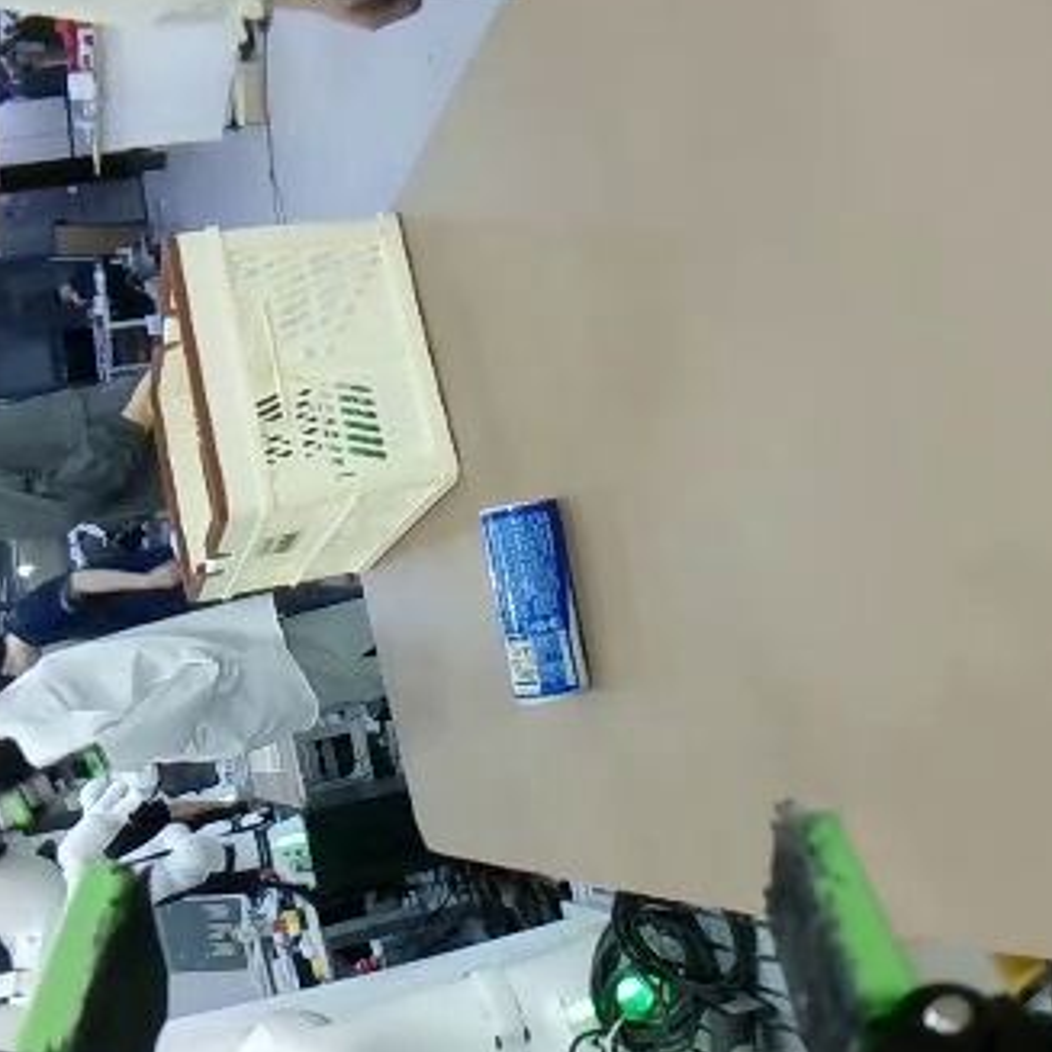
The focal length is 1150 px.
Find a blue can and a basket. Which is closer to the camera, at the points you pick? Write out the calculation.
Blue can: pixel (526, 535), depth ≈ 77.1 cm
Basket: pixel (304, 432), depth ≈ 91.6 cm
Depths: 77.1 < 91.6
Closer: blue can
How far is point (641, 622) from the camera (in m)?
0.694
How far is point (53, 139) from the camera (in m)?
5.047
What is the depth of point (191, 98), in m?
4.569
